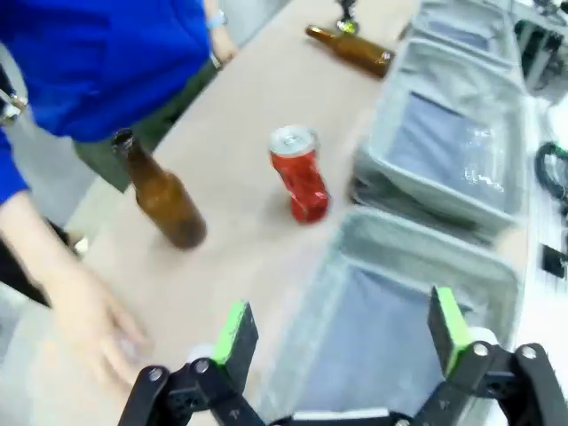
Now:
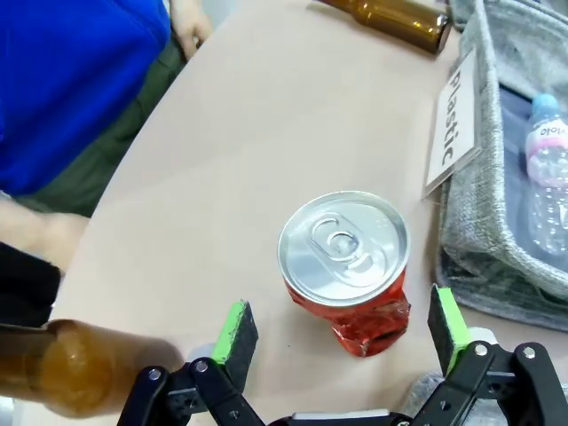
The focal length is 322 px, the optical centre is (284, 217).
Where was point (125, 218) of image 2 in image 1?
[179, 153]
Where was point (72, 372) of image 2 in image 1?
[172, 182]
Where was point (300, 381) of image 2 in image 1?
[272, 237]
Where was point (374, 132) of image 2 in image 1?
[332, 120]
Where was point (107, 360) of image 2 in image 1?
[184, 188]
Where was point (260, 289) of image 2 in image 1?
[256, 191]
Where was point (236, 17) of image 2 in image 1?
[258, 42]
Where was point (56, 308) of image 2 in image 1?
[122, 202]
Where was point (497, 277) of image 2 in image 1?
[389, 194]
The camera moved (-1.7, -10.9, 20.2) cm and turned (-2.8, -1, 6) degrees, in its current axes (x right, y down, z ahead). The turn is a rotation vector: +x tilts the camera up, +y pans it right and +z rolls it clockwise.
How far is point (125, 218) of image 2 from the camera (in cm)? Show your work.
In image 1: (179, 153)
Lens distortion: too large to triangulate
Estimated depth ~ 28.3 cm
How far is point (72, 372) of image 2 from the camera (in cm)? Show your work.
In image 1: (172, 182)
Lens distortion: too large to triangulate
Estimated depth ~ 11.0 cm
